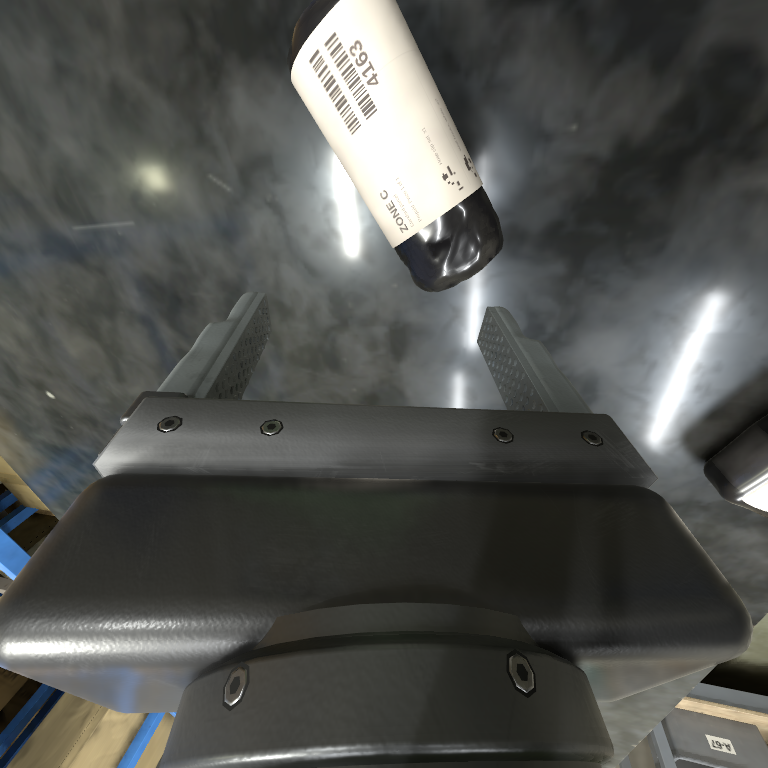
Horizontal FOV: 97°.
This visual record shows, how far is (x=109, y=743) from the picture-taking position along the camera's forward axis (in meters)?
1.146

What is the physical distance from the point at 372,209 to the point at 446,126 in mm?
56

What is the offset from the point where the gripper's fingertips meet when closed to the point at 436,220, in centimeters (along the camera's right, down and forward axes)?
(3.2, -6.0, 2.7)

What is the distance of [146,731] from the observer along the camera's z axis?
4.052 ft

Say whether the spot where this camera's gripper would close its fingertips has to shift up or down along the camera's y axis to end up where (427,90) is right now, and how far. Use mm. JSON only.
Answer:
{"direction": "up", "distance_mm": 115}

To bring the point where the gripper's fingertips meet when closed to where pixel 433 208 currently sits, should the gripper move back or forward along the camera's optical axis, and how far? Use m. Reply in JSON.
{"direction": "forward", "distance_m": 0.023}

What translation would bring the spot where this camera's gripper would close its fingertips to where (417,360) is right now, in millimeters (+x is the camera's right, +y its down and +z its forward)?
(34, 10, 146)

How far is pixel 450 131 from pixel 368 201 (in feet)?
0.180

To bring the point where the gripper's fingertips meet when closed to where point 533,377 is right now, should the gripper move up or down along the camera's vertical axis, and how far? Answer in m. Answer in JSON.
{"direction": "down", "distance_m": 0.029}

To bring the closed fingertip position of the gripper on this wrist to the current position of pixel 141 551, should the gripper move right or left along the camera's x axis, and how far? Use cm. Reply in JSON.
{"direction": "left", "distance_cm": 3.3}

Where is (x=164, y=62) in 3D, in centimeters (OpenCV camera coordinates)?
(-15.0, -22.0, 23.0)

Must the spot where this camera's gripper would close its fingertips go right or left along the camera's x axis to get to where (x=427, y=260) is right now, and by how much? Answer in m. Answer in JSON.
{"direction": "right", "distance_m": 0.029}

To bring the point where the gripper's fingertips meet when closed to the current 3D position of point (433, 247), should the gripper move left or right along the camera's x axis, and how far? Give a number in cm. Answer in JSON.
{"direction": "right", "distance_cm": 3.2}

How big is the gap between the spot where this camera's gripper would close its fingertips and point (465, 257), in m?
0.075

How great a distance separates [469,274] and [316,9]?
0.469 ft

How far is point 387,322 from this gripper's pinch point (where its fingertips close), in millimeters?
135

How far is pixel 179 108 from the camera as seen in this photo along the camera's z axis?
242 mm

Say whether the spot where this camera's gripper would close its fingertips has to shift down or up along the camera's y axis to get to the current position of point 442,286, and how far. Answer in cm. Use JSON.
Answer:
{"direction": "up", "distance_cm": 3.0}

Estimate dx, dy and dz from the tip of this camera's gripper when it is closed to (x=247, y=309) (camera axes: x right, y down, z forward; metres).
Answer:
(-0.053, 0.001, -0.024)

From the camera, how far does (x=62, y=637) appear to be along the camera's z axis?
42 millimetres
